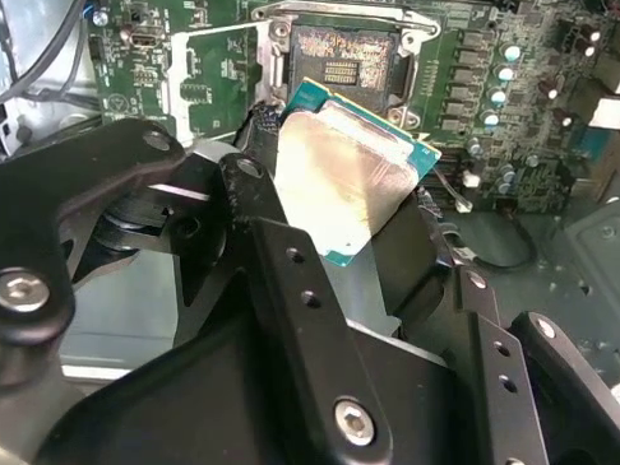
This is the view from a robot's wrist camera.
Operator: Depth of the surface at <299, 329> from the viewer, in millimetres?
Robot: Close to 72 mm.
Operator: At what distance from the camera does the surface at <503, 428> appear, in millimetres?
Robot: Close to 75 mm.
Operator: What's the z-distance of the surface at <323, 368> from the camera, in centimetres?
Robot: The depth is 6.8 cm.
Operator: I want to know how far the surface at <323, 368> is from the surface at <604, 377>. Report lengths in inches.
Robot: About 8.9 in, straight-line.
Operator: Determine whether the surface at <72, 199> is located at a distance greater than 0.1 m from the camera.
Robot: No
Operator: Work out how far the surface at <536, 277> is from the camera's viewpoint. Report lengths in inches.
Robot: Close to 11.9 in.
